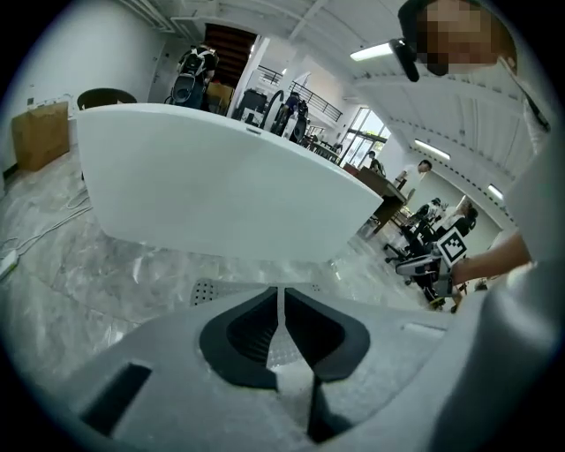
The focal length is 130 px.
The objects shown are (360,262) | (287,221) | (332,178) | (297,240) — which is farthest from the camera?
(360,262)

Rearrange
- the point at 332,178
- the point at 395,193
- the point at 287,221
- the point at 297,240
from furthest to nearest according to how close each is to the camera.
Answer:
the point at 395,193
the point at 297,240
the point at 287,221
the point at 332,178

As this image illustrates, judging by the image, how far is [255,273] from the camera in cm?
63.8

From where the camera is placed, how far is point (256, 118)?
2107 millimetres

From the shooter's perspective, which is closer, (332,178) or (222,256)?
(332,178)

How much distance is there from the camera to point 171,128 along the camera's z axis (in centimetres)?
24.0

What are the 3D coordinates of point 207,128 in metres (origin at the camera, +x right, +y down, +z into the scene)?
(-0.187, -0.240, 0.272)

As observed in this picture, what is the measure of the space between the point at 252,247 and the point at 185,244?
0.31 m

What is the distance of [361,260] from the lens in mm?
1152

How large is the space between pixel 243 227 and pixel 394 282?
1612 mm

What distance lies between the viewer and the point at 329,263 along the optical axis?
0.93 meters

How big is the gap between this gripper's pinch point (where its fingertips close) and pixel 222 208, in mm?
411

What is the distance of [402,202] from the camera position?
5.108 feet

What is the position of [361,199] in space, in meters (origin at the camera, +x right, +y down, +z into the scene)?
(0.385, -0.108, 0.577)

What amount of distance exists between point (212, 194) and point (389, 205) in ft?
7.67

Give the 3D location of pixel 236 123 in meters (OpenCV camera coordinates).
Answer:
(-0.306, -0.678, 0.757)

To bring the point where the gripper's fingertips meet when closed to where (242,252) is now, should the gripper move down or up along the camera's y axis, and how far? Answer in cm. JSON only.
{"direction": "down", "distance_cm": 9.3}

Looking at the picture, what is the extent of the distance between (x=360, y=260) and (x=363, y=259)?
83mm

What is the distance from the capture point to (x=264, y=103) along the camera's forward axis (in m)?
2.42

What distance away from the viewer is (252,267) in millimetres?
655

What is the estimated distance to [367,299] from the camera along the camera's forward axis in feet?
2.61

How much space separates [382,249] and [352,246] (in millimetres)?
807

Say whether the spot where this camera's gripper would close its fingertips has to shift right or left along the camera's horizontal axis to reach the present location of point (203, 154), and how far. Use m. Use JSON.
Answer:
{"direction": "left", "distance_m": 0.221}

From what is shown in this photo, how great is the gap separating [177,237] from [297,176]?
547mm

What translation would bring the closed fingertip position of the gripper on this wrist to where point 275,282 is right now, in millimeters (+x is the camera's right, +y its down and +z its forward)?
(-35, 257, 535)

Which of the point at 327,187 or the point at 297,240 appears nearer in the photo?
the point at 327,187
